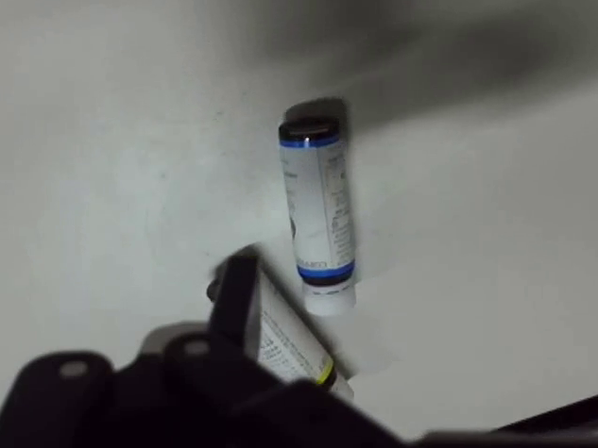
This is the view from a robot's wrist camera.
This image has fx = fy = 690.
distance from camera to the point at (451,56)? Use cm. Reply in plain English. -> The z-distance from the camera to the point at (451,56) is 26.6 centimeters.
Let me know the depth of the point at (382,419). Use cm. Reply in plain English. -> Along the camera's viewing axis, the point at (382,419) is 33.1 centimeters out.
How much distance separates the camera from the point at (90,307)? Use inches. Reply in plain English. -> The estimated depth of the point at (90,307) from the camera is 12.1 inches.
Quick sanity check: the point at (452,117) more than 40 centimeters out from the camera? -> no
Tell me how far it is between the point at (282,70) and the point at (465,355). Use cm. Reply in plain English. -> Going straight from the point at (282,70) to the point at (465,355) covers 15.4 centimeters.
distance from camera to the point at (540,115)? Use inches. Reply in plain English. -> In camera coordinates, the point at (540,115) has a depth of 10.8 inches.
